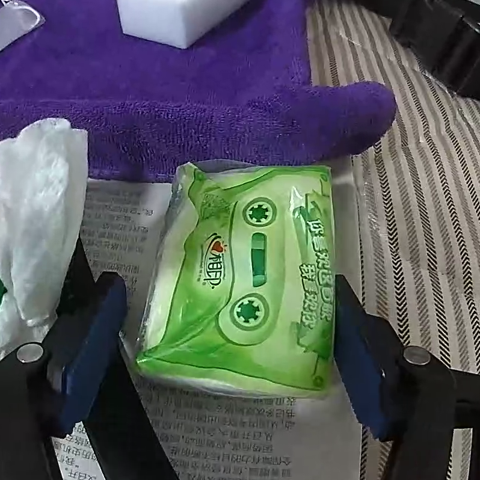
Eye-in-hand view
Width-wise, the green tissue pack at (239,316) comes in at 4.9 cm.
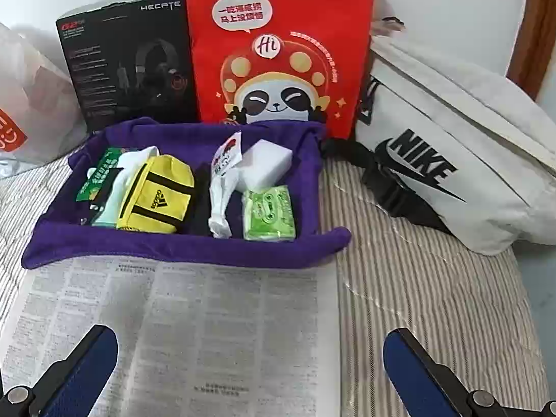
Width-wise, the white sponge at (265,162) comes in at 5.6 cm.
